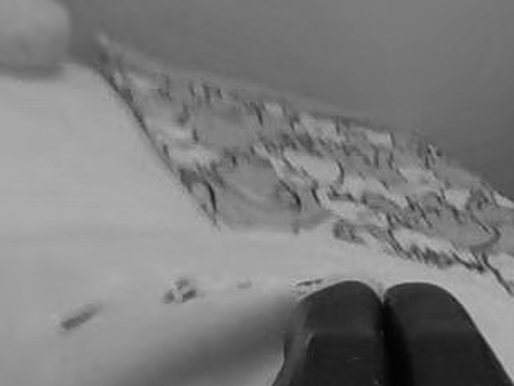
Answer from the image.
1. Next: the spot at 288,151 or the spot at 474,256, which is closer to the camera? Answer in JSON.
{"result": "spot at 474,256"}
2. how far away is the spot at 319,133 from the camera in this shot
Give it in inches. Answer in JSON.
{"result_in": 48.5}
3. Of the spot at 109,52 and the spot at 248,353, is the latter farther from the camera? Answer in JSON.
{"result": false}
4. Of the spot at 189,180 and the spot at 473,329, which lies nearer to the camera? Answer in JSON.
{"result": "spot at 473,329"}
